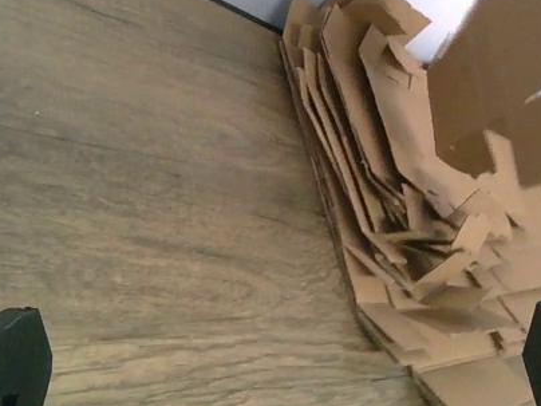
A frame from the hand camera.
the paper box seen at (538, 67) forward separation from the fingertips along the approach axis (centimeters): 27.6
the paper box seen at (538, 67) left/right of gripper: right
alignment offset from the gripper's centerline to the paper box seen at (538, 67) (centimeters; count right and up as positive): (17.4, -3.1)
